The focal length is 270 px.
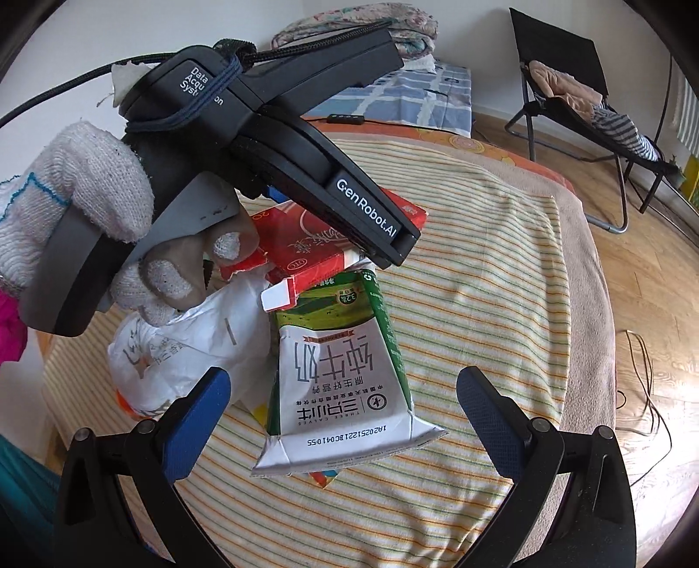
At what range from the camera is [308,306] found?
0.527 feet

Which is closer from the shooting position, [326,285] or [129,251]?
[129,251]

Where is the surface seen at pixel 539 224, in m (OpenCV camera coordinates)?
(0.207, -0.069, 0.224)

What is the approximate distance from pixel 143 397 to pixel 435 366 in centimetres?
18.6

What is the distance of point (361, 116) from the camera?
1.330 feet

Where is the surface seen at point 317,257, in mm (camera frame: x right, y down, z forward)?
(-15, -18, 148)

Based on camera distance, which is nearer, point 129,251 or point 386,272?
point 129,251

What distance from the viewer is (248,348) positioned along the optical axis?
0.16 meters

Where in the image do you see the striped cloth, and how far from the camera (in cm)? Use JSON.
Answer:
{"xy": [489, 306], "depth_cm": 18.6}

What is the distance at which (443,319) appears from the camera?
18.5 cm

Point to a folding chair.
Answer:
[559,46]

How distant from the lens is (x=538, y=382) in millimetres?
149

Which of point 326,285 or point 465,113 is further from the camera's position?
point 465,113

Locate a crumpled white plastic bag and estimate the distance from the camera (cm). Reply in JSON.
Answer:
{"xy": [188, 341], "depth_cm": 14.8}

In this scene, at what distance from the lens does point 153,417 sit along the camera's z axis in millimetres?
124

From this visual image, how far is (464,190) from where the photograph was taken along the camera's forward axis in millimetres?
255

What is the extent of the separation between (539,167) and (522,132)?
1.11m

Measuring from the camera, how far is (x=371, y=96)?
0.57 meters

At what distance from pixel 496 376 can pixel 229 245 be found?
0.18 m
